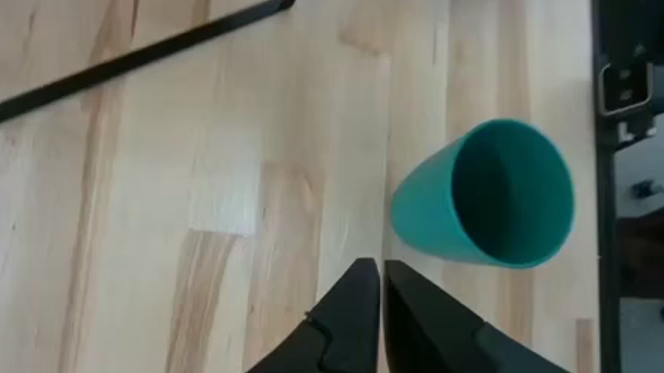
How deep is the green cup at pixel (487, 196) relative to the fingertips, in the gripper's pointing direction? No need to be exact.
8in
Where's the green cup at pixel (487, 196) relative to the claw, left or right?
right
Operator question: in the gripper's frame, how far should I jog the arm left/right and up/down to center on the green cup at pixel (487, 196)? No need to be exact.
right: 4in; down: 2in
